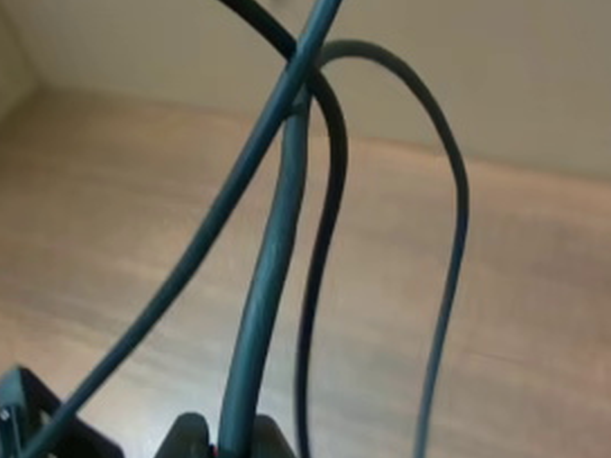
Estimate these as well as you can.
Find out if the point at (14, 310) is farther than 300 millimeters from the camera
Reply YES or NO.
YES
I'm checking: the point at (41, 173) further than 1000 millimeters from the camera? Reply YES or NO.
NO
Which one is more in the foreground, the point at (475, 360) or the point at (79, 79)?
the point at (475, 360)
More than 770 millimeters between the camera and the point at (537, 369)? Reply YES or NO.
NO
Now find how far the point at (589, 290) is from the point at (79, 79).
588 millimeters
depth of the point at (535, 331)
474 millimeters
